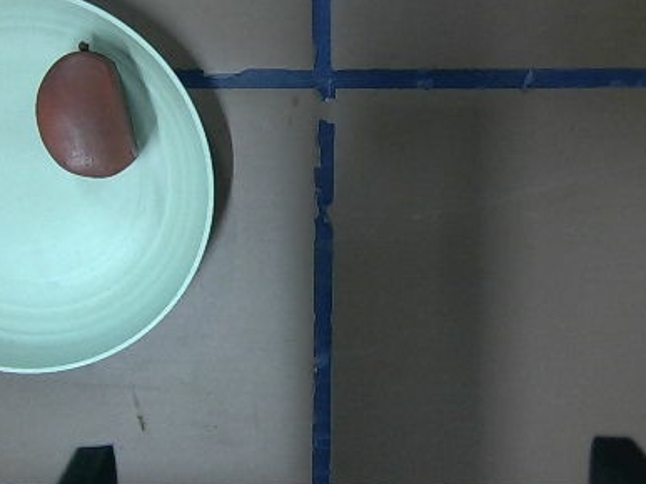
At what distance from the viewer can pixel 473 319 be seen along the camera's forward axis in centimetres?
43.7

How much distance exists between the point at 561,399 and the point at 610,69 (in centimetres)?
18.5

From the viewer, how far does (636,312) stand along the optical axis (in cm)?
43.8

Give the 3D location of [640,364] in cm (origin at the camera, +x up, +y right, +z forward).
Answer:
(-6.8, 17.7, 44.6)

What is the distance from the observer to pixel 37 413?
0.445 metres

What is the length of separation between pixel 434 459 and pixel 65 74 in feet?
0.963

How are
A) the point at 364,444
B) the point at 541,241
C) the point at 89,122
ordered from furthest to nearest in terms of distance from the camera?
1. the point at 364,444
2. the point at 541,241
3. the point at 89,122

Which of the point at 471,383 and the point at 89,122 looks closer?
the point at 89,122

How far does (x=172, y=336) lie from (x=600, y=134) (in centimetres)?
25.6

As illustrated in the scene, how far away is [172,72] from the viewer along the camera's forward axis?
0.370 meters

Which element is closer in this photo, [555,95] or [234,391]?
[555,95]

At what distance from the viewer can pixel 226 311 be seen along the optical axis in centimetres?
43.3

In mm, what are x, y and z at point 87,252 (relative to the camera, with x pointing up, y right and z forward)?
(-6, -128, 417)

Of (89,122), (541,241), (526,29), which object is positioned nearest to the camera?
(89,122)

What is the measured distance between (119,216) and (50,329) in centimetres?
7.4

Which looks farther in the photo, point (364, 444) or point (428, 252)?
point (364, 444)

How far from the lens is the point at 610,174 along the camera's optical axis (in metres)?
0.418

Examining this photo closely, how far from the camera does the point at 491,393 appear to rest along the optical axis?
1.472 ft

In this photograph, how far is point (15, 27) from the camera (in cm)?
38.0

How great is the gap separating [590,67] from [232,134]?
19.0 cm

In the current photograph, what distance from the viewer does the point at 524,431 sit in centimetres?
45.5

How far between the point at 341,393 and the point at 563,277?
5.46 inches

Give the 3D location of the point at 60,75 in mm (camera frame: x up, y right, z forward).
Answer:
(78, -123, 356)
